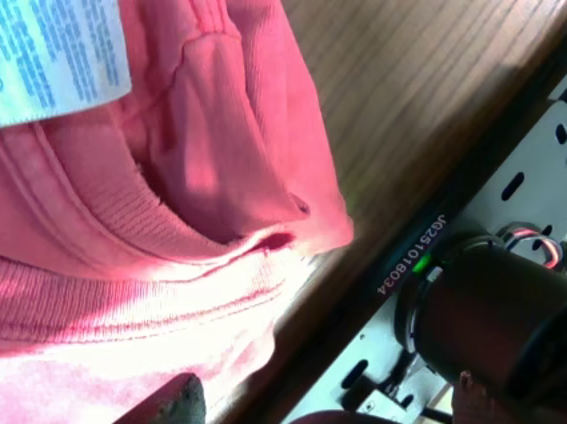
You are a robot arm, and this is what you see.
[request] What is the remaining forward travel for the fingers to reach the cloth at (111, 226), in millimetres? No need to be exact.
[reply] 21 mm
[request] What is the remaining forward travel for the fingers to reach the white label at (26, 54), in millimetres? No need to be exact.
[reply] 20 mm
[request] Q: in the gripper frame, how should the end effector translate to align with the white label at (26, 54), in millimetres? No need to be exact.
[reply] Left by 58 mm; up by 68 mm
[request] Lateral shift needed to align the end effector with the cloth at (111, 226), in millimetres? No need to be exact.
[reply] Left by 50 mm
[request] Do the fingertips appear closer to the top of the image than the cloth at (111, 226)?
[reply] No
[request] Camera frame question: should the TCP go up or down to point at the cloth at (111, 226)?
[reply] Up
